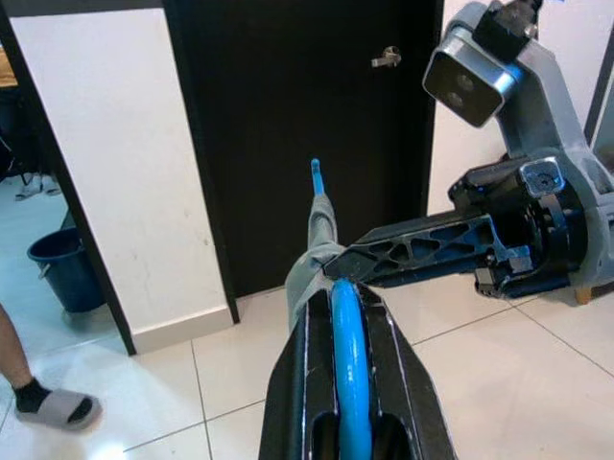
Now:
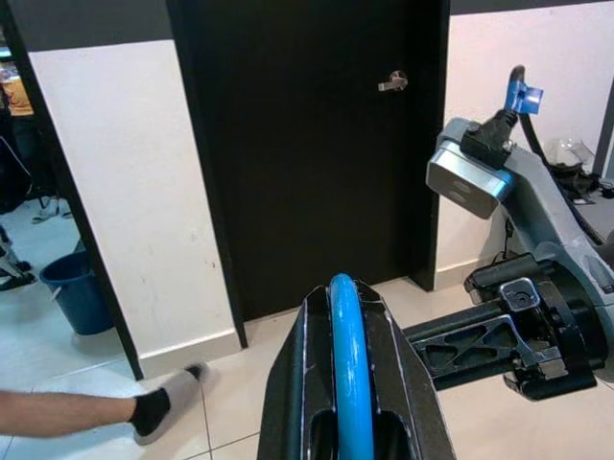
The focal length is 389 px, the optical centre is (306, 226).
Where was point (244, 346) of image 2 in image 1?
[236, 321]
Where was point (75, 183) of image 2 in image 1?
[63, 158]
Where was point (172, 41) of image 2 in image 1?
[161, 10]
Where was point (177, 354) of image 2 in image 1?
[170, 329]
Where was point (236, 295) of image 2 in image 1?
[228, 272]
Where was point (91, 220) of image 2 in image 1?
[81, 197]
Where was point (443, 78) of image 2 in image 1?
hidden
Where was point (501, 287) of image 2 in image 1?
moved
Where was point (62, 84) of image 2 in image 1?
[47, 54]
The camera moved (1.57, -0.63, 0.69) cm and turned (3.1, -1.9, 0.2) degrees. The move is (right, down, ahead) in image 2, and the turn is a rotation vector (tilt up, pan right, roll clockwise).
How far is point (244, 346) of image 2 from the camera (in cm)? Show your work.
In image 1: (236, 321)
Lens distortion: small
Without the rotation = (236, 321) rotated by (-3.1, 1.9, -0.2) degrees = (249, 343)
Disparity in x = 249 - 244 = 5 px, too small to triangulate
Depth: about 125.8 cm
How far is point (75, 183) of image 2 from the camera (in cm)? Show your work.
In image 1: (63, 158)
Lens distortion: small
Without the rotation = (63, 158) rotated by (-3.1, 1.9, -0.2) degrees = (82, 181)
Disparity in x = 82 - 75 = 7 px, too small to triangulate
Depth: about 98.5 cm
